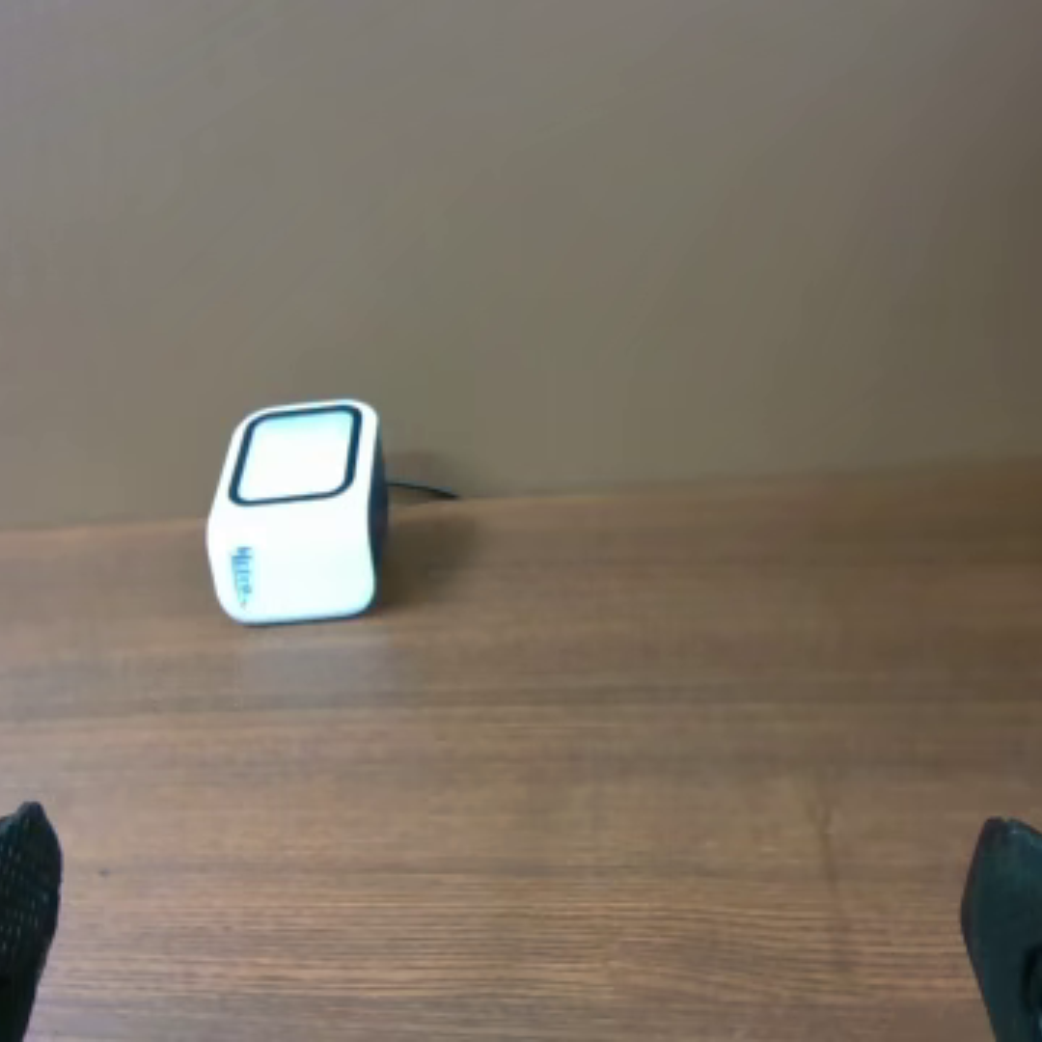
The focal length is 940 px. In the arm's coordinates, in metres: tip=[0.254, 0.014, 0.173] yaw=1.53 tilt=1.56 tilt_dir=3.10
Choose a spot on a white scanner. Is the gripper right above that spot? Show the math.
White scanner: at (305, 516)
Where the gripper would land: below the picture
Offset right in the picture ≈ -0.128 m
Offset up in the picture ≈ 0.381 m
Picture right, in the arm's axes = (cos(yaw), sin(yaw)) = (cos(1.53), sin(1.53)) = (0.041, 0.999)
Picture up, in the arm's axes = (-sin(yaw), cos(yaw)) = (-0.999, 0.041)
Move = offset right × picture right + offset up × picture up = -0.128 × (0.041, 0.999) + 0.381 × (-0.999, 0.041) = (-0.386, -0.112) m
Target = tip + move = (0.254, 0.014) + (-0.386, -0.112) = (-0.132, -0.098) m
Length of the move = √((-0.386)² + (-0.112)²) = 0.402 m
Lined up (within 0.02 m)? 0.402 ≥ 0.02, so no
